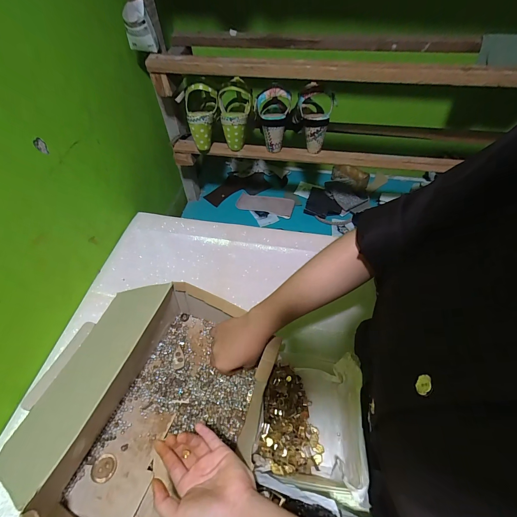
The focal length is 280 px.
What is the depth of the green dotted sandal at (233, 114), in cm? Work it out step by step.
Opposite edges: (235, 77), (234, 151)
Actual span ~ 17.9 cm
Span in the image = sqrt((235 - 234)**2 + (151 - 77)**2) = 74 px
Distance = focal length * actual span / span in the image = 280 * 17.9 / 74 = 67.7 cm
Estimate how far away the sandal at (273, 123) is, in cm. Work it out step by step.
Opposite edges: (281, 87), (267, 150)
Actual span ~ 15.7 cm
Span in the image = sqrt((281 - 267)**2 + (150 - 87)**2) = 65 px
Distance = focal length * actual span / span in the image = 280 * 15.7 / 65 = 67.6 cm
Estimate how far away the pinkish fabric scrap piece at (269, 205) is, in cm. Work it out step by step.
Opposite edges: (238, 199), (293, 209)
Actual span ~ 18.9 cm
Span in the image = sqrt((293 - 238)**2 + (209 - 199)**2) = 56 px
Distance = focal length * actual span / span in the image = 280 * 18.9 / 56 = 94.5 cm
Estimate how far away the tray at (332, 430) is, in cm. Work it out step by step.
Opposite edges: (350, 353), (356, 510)
Actual span ~ 24.3 cm
Span in the image = sqrt((356 - 350)**2 + (510 - 353)**2) = 157 px
Distance = focal length * actual span / span in the image = 280 * 24.3 / 157 = 43.3 cm
